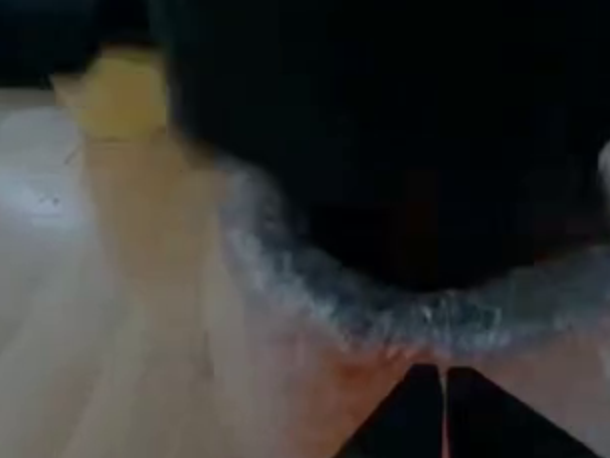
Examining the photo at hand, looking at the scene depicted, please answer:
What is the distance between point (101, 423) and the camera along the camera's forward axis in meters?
0.244

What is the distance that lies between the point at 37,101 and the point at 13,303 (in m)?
0.245

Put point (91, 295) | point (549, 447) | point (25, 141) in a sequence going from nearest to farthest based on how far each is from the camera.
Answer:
point (549, 447)
point (91, 295)
point (25, 141)

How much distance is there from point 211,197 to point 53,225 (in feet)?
0.275

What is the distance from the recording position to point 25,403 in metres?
0.256

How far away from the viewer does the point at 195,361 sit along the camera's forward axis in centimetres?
26.6

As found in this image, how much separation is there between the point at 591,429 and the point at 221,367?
0.470 ft

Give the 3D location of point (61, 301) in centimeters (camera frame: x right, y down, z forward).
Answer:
(-11.0, 3.3, 30.7)

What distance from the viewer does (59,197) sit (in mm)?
387

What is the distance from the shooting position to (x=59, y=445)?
0.779 ft

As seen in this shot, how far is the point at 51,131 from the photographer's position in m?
0.463

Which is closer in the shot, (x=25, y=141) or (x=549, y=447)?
(x=549, y=447)

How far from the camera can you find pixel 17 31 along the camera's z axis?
0.125 m

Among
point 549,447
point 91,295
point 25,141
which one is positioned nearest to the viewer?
point 549,447

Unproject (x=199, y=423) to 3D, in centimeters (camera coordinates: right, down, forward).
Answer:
(-3.9, 7.2, 24.0)

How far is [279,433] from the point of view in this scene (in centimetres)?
23.2

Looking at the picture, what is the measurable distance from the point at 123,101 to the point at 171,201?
8.9cm

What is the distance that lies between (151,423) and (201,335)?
0.158 ft

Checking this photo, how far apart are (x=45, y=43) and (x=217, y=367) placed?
0.539 ft

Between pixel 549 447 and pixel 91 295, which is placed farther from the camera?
pixel 91 295

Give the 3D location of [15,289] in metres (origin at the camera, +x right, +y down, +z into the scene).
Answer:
(-0.134, 0.029, 0.317)

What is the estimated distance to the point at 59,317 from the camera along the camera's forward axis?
29.7cm
